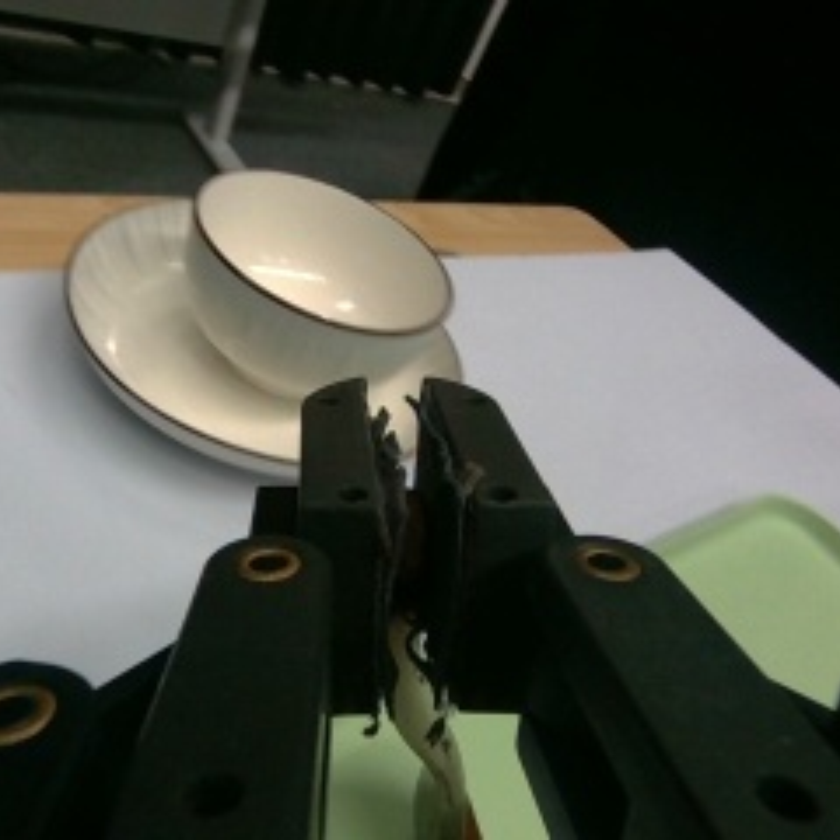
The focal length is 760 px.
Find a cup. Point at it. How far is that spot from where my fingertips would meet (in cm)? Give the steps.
Where the fingertips would meet: at (387, 471), depth ≈ 11.4 cm
Cup: at (320, 285), depth ≈ 36.5 cm
Forward = object depth − fingertip depth = 36.5 − 11.4 = 25.1 cm
Right of the fingertips ≈ -1.1 cm
Down from the fingertips ≈ -7.2 cm
Total distance = √(forward² + right² + down²) = √(25.1² + (-1.1)² + (-7.2)²) = 26.1 cm
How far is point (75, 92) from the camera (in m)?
1.874
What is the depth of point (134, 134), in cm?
182.6
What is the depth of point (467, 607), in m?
0.083
